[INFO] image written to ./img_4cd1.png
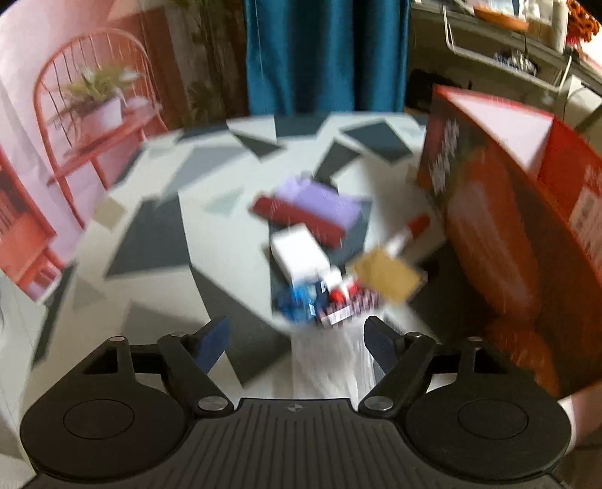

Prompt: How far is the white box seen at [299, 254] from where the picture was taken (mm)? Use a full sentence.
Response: The distance between the lens and the white box seen at [299, 254] is 243 mm.

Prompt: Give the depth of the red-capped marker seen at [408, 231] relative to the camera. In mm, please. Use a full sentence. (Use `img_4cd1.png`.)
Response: From where the picture was taken, the red-capped marker seen at [408, 231] is about 269 mm away.

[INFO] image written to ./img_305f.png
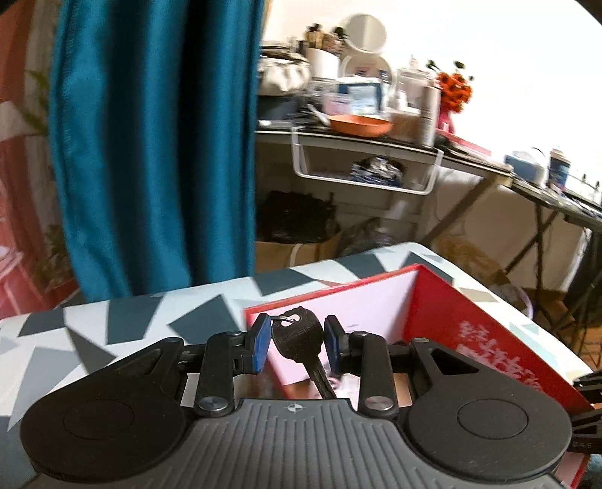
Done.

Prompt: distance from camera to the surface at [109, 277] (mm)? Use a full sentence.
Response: From the lens, the surface at [109, 277] is about 422 mm away.

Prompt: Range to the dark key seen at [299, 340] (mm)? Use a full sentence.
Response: The dark key seen at [299, 340] is at a depth of 133 mm.

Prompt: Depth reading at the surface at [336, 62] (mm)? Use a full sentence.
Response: The camera sees the surface at [336, 62] at a depth of 862 mm.

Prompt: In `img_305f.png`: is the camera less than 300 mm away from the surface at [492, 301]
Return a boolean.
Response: false

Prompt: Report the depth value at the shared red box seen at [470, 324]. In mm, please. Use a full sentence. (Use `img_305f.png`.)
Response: Seen from the camera, the shared red box seen at [470, 324] lies at a depth of 259 mm.

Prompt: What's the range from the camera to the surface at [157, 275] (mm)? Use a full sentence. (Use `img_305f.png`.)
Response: The photo places the surface at [157, 275] at a depth of 453 mm.

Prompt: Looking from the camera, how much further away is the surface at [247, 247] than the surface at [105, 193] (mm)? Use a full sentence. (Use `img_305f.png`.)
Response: Seen from the camera, the surface at [247, 247] lies further off than the surface at [105, 193] by about 363 mm.

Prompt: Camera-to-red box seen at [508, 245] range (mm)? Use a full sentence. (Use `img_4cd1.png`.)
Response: Judging by eye, the red box seen at [508, 245] is 165 mm from the camera.

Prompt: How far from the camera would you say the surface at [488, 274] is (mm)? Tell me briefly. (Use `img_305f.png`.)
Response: The depth of the surface at [488, 274] is 1048 mm.

